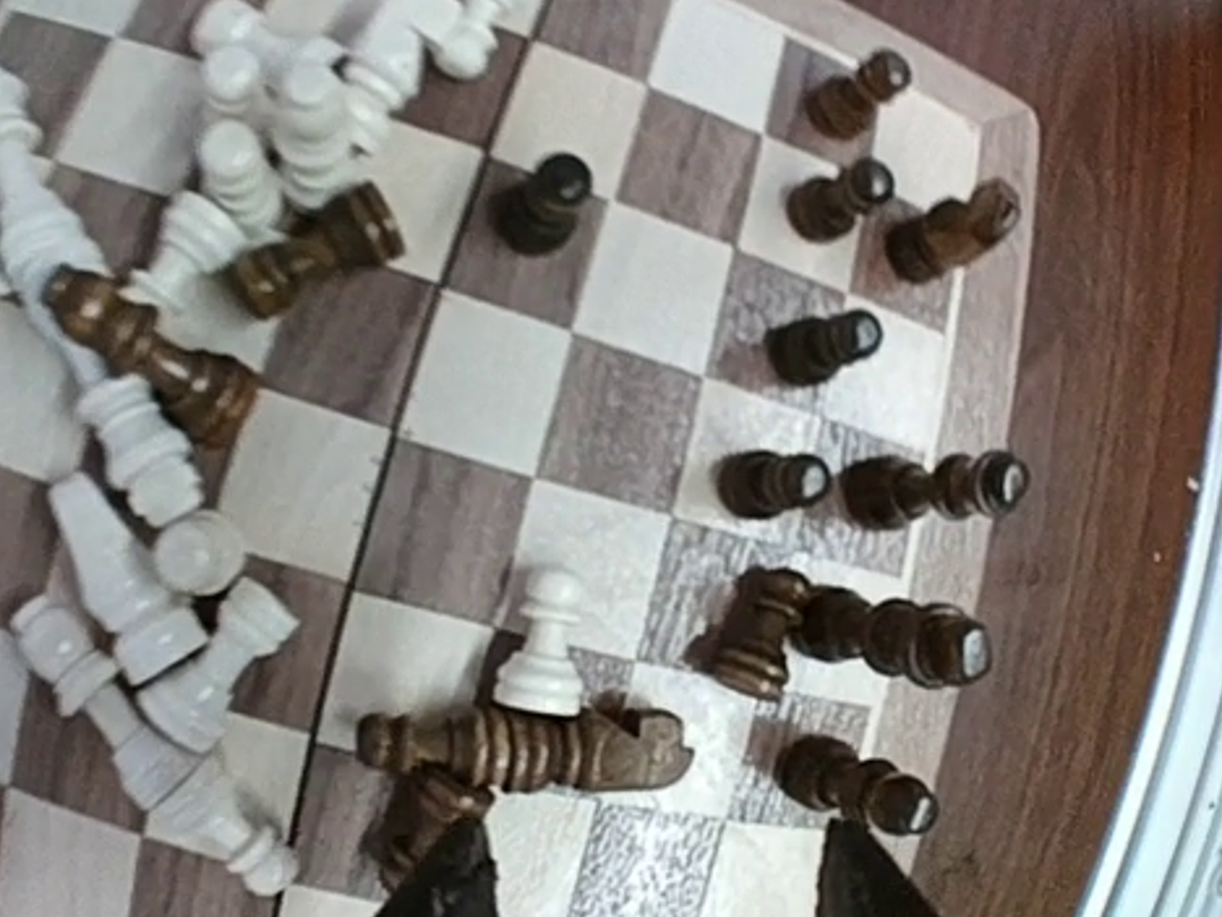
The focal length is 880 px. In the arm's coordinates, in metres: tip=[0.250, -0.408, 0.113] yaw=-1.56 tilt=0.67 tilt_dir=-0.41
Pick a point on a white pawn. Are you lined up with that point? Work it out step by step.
White pawn: pixel (536, 680)
Where the gripper would land if lowered straight down: (556, 754)
Gap right in the picture: about -0.004 m
Gap up in the picture: about 0.014 m
Picture right, in the arm's axes = (cos(yaw), sin(yaw)) = (cos(-1.56), sin(-1.56)) = (0.011, -1.000)
Picture up, in the arm's axes = (-sin(yaw), cos(yaw)) = (1.000, 0.011)
Move = gap right * picture right + gap up * picture up = -0.004 * (0.011, -1.000) + 0.014 * (1.000, 0.011) = (0.014, 0.004) m
Target = tip + move = (0.250, -0.408) + (0.014, 0.004) = (0.264, -0.404) m
Distance to move = sqrt(0.014^2 + 0.004^2) = 0.015 m
Lined up (within 0.02 m)? 0.015 < 0.02, so yes
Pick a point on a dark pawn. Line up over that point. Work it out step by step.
Dark pawn: pixel (536, 215)
Where the gripper would land if lowered straight down: (556, 754)
Gap right in the picture: about -0.006 m
Gap up in the picture: about 0.101 m
Picture right, in the arm's axes = (cos(yaw), sin(yaw)) = (cos(-1.56), sin(-1.56)) = (0.011, -1.000)
Picture up, in the arm's axes = (-sin(yaw), cos(yaw)) = (1.000, 0.011)
Move = gap right * picture right + gap up * picture up = -0.006 * (0.011, -1.000) + 0.101 * (1.000, 0.011) = (0.101, 0.007) m
Target = tip + move = (0.250, -0.408) + (0.101, 0.007) = (0.351, -0.401) m
Distance to move = sqrt(0.101^2 + 0.007^2) = 0.101 m
Lined up to begin with (within 0.02 m)? 0.101 >= 0.02, so no
